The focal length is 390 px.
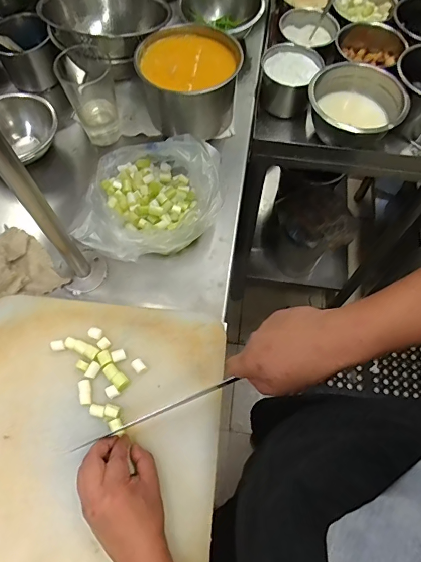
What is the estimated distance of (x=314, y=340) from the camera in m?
0.38

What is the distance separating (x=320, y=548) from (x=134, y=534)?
200 millimetres

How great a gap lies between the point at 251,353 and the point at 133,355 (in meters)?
0.19

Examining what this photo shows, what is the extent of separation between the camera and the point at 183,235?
57.5 centimetres

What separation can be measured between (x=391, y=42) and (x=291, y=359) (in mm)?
744

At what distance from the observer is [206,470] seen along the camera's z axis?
475 mm

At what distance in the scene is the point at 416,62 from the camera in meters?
0.81

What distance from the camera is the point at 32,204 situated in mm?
446

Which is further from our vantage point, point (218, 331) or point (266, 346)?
point (218, 331)

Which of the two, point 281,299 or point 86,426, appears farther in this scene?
point 281,299

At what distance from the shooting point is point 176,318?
553 millimetres

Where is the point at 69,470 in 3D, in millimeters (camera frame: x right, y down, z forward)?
(-173, 232, 481)

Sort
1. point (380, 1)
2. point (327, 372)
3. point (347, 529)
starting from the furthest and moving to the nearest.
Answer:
point (380, 1) > point (327, 372) > point (347, 529)

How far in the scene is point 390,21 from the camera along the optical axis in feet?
2.62

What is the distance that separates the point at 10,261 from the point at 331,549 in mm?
560

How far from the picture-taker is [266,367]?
0.39 meters

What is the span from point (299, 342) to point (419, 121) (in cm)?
62.7

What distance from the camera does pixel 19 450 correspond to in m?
0.49

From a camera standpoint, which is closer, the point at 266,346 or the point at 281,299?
the point at 266,346

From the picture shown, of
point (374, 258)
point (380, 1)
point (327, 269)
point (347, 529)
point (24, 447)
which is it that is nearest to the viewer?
point (347, 529)

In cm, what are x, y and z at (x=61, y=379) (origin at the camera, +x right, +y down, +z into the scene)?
(-20.0, 13.2, 52.7)

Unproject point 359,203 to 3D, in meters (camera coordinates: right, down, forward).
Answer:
(0.638, -0.330, 1.687)

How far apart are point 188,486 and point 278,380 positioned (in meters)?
0.19
